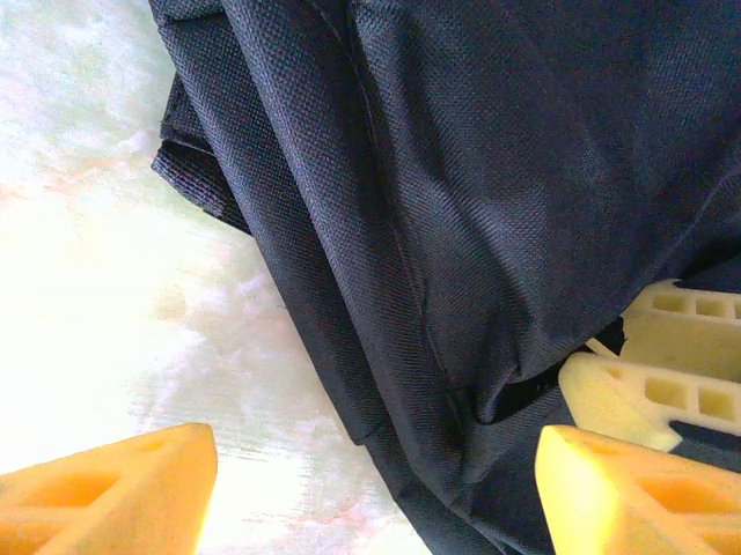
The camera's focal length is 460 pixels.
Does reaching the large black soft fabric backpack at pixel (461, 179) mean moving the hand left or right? right
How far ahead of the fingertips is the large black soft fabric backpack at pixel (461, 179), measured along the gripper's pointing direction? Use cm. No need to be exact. 5
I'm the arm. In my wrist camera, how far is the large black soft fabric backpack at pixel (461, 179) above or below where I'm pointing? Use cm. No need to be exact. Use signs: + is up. +4
